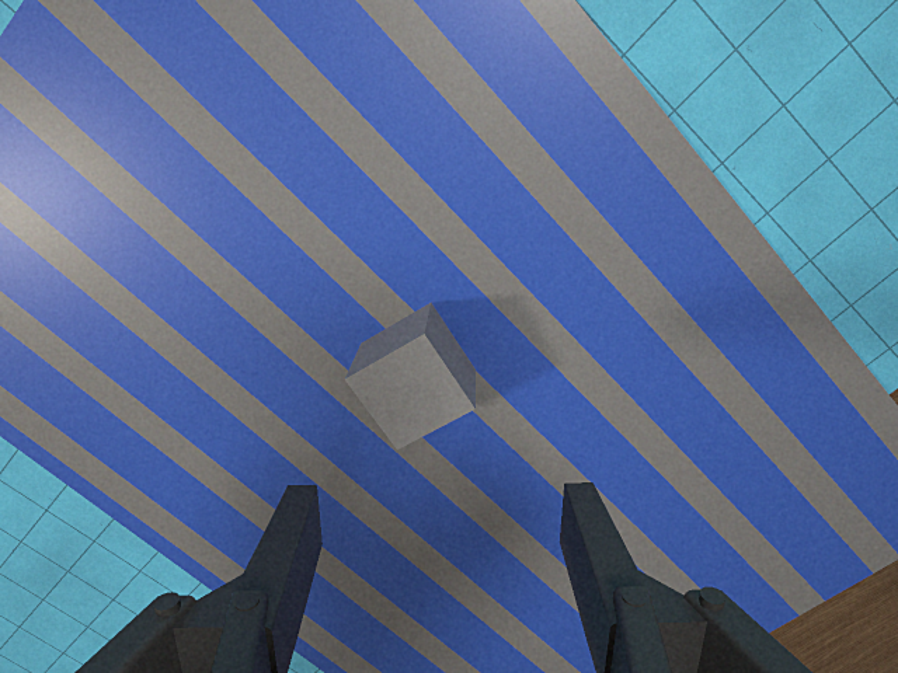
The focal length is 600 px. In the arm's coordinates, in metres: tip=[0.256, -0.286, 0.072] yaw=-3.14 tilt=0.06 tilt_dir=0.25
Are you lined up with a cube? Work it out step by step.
Cube: pixel (413, 377)
Spot straight below the gripper: (452, 379)
Error right in the image ≈ -0.015 m
Error up in the image ≈ 0.000 m
Image right, in the arm's axes = (cos(yaw), sin(yaw)) = (cos(-3.14), sin(-3.14)) = (-1.000, -0.002)
Image up, in the arm's axes = (-sin(yaw), cos(yaw)) = (0.002, -1.000)
Move = error right × image right + error up × image up = -0.015 × (-1.000, -0.002) + 0.000 × (0.002, -1.000) = (0.015, 0.000) m
Goal = tip + move = (0.256, -0.286) + (0.015, 0.000) = (0.271, -0.286) m
Distance to move = √(0.015² + 0.000²) = 0.015 m
Lined up (within 0.02 m)? 0.015 < 0.02, so yes
